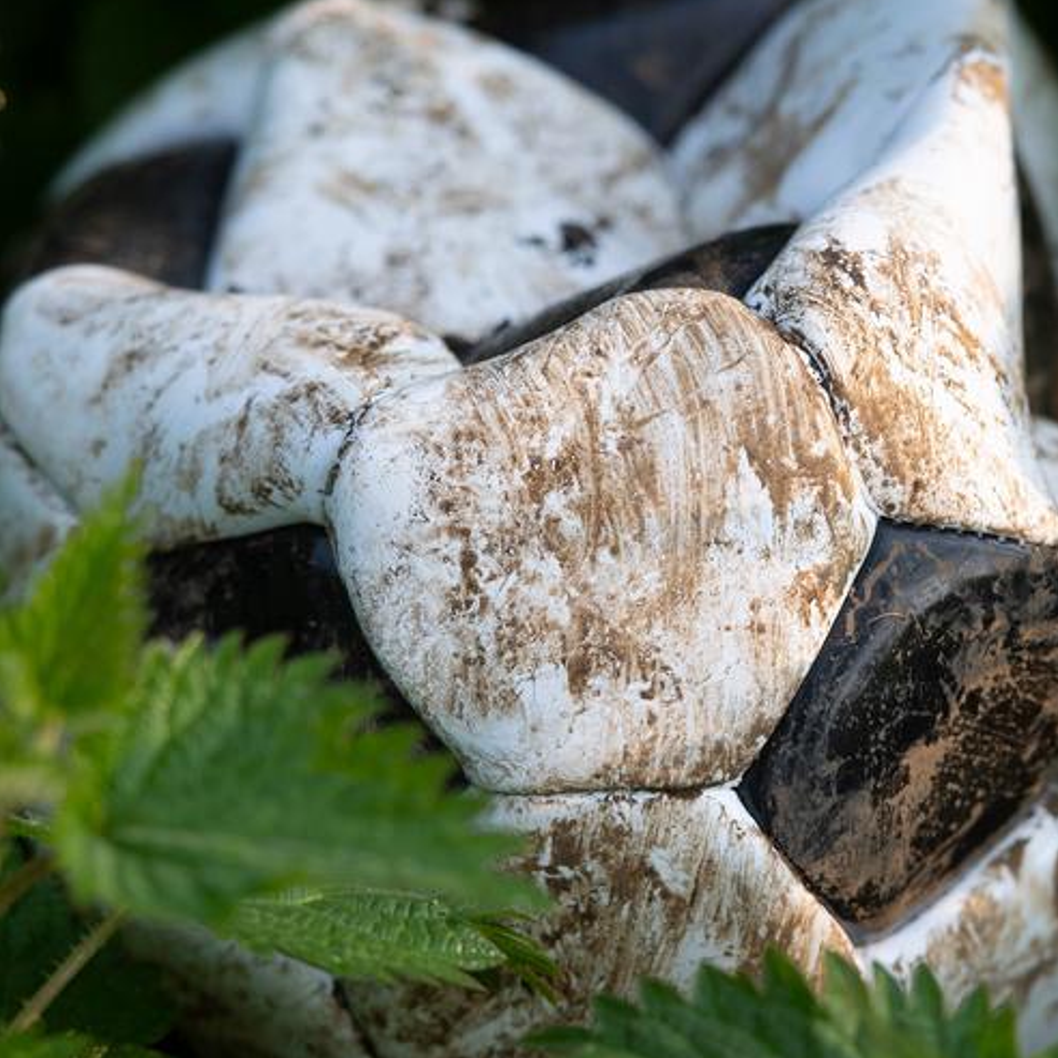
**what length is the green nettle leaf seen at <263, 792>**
At its longest, the green nettle leaf seen at <263, 792> measures roughly 59 millimetres.

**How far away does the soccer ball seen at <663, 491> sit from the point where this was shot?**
The camera sees the soccer ball seen at <663, 491> at a depth of 527 millimetres.

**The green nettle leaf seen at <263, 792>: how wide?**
The true width of the green nettle leaf seen at <263, 792> is 37 millimetres.

